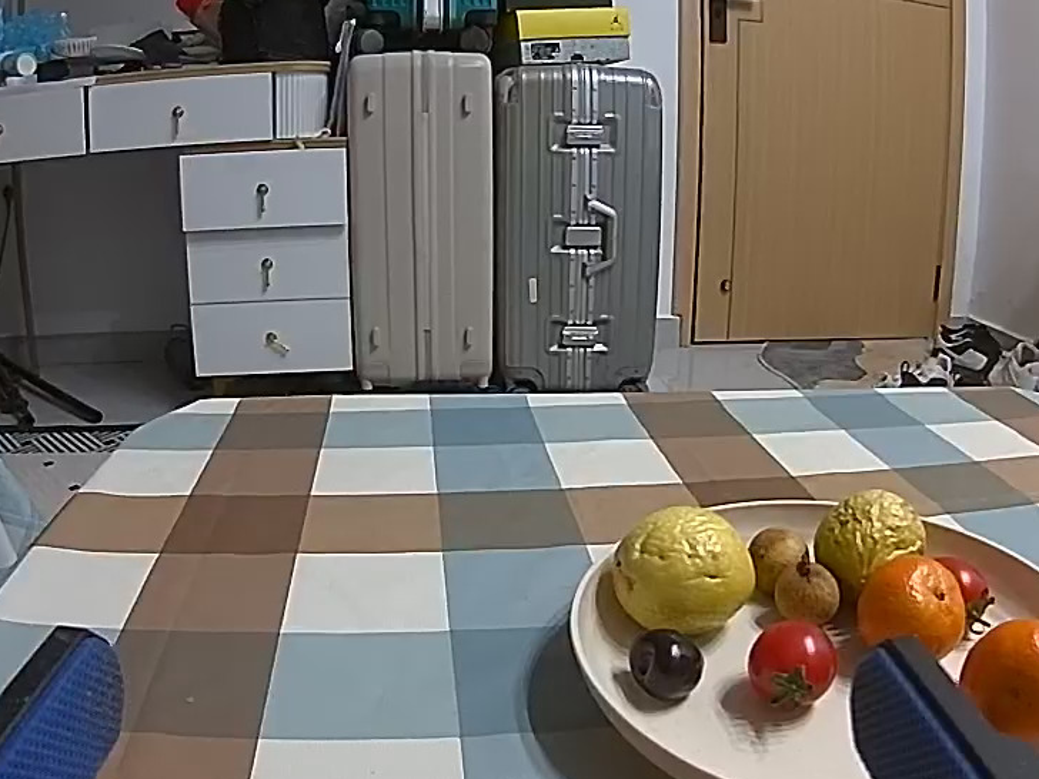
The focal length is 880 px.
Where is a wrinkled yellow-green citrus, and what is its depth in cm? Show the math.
Location: (678, 571)
Edge pixels: (635, 620), (728, 523)
Apparent size = √((728 − 635)² + (620 − 523)²) = 134 px
Actual size ≈ 4.9 cm
Distance from the camera = focal length × actual size / apparent size = 880 × 4.9 / 134 = 32.2 cm
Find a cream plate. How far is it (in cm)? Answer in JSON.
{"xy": [774, 765], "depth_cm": 24.7}
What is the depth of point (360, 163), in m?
1.77
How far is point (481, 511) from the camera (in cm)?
43.9
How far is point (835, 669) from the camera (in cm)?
27.1
